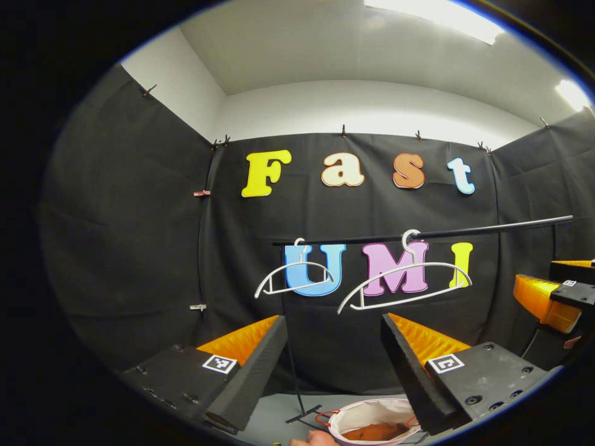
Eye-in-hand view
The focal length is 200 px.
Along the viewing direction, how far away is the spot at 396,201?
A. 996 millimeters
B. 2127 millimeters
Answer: A. 996 millimeters
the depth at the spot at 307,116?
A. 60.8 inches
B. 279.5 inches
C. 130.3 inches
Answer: A. 60.8 inches
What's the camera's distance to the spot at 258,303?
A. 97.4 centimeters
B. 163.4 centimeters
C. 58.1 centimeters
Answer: A. 97.4 centimeters
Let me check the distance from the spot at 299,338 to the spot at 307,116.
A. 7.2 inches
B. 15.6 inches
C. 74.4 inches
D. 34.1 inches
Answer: C. 74.4 inches
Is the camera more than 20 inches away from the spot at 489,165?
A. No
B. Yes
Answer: B. Yes
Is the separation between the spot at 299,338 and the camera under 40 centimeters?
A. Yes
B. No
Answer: B. No
